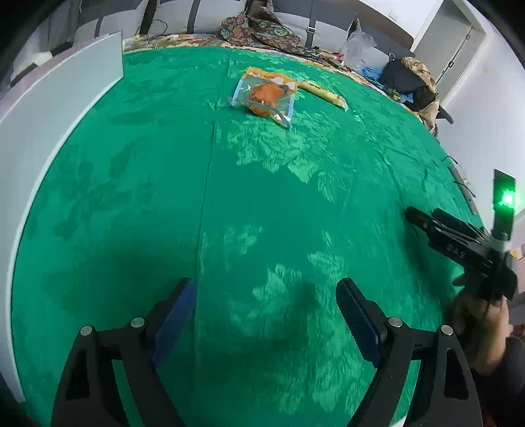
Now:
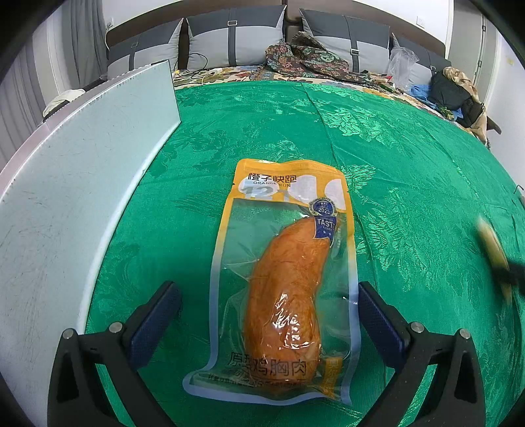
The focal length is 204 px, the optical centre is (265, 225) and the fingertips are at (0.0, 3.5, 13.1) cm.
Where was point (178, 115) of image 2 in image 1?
[122, 72]
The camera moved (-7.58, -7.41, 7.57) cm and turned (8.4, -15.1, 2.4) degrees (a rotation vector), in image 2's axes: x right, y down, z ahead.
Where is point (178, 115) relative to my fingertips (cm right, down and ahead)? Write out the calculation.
Match in image 1: (122, 72)
Lens distortion: too large to triangulate
Estimated depth ~ 23.6 cm
Right of the camera ~ -12.2 cm
Down from the camera ~ -15.4 cm
Offset = (right, down, depth) - fingertips = (-12.2, -15.4, 23.6) - (0.0, 3.5, 13.1) = (-12.2, -18.9, 10.5) cm
Between the fingers? no
